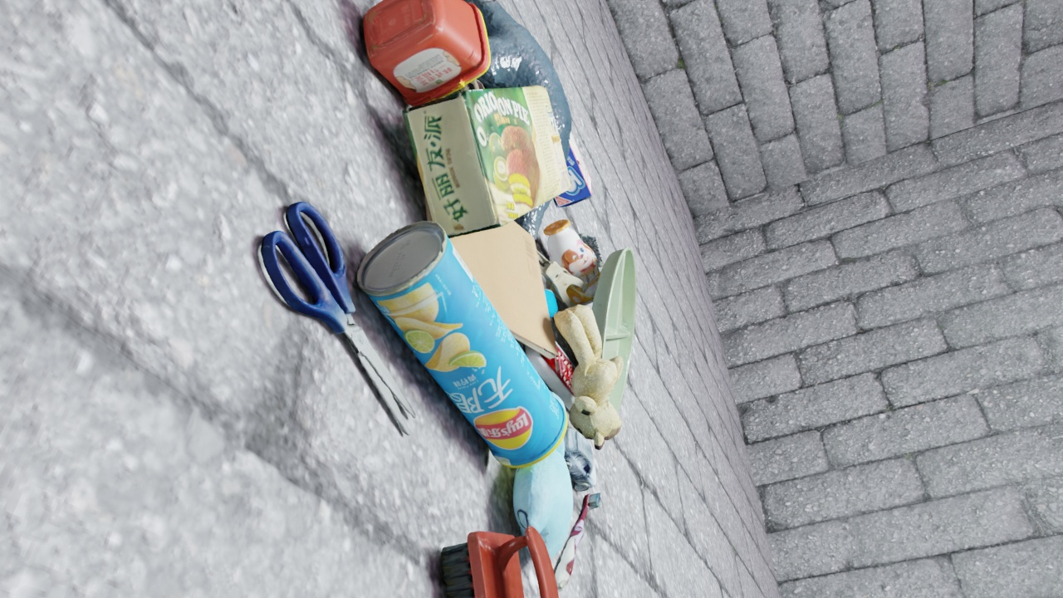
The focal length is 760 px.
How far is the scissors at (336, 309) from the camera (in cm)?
49.3
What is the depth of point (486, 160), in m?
0.692
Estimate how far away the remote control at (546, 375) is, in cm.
84.9
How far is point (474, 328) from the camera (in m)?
0.540
